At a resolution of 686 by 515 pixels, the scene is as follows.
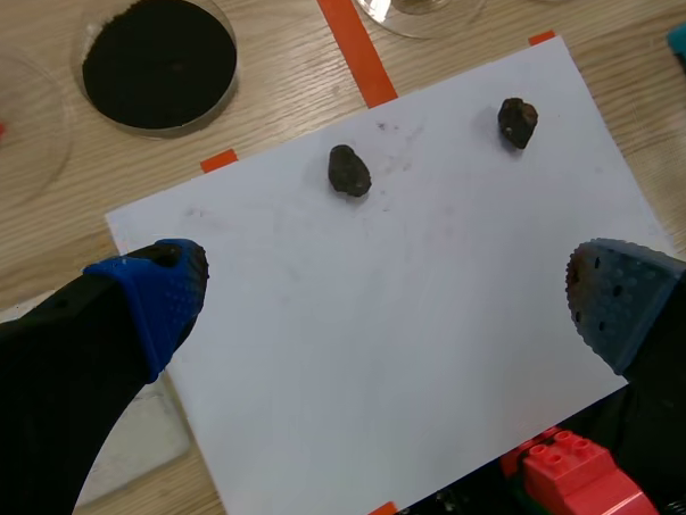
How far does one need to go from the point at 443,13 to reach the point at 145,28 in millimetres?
179

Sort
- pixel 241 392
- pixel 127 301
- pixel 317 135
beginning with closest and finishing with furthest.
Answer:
pixel 127 301 → pixel 241 392 → pixel 317 135

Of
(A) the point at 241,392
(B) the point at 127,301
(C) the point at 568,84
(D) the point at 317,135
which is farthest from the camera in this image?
(C) the point at 568,84

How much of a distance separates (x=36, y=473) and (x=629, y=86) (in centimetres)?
35.0

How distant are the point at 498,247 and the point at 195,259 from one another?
7.85 inches

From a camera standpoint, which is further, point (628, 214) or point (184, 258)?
point (628, 214)

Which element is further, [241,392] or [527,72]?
[527,72]

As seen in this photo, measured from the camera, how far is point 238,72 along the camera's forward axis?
260 millimetres

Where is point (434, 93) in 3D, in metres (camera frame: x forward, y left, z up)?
(0.271, -0.055, 0.100)

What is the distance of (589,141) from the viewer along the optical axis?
27.7 centimetres

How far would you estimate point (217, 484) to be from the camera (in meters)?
0.227

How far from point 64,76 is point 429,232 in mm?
222

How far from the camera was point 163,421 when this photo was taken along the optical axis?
217mm

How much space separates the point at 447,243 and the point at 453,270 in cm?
1.5

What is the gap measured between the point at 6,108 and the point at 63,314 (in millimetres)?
238

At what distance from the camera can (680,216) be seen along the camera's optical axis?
27.7 centimetres

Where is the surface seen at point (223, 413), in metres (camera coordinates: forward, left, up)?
(0.232, 0.062, -0.081)

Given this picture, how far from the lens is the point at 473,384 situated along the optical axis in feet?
0.816

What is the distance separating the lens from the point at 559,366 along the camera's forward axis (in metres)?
0.255

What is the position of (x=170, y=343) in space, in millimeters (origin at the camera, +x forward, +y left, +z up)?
(99, 38, -19)

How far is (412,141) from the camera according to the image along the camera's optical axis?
0.870ft

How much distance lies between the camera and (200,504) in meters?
0.225
